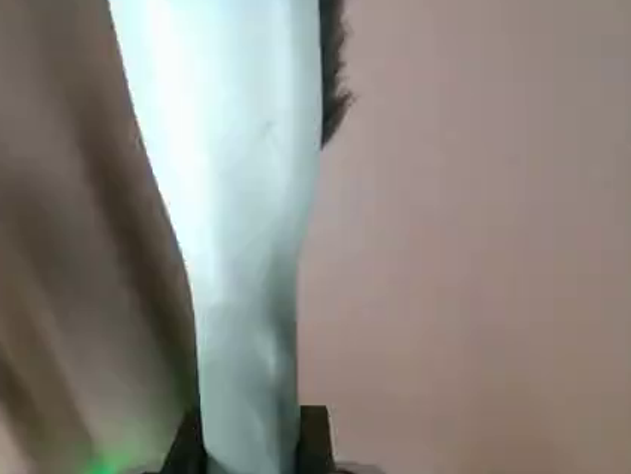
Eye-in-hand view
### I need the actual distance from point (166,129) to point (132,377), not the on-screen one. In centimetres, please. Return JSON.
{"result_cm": 59.5}

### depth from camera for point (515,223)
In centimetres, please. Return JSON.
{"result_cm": 44.0}

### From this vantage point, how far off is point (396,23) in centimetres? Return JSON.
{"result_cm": 40.0}

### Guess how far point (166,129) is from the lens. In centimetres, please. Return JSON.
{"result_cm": 11.1}

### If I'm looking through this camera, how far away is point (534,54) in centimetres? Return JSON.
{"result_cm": 38.4}

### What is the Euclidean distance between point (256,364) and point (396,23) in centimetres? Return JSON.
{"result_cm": 33.4}

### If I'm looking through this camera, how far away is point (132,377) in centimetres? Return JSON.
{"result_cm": 64.9}

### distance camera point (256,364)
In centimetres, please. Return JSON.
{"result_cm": 12.3}

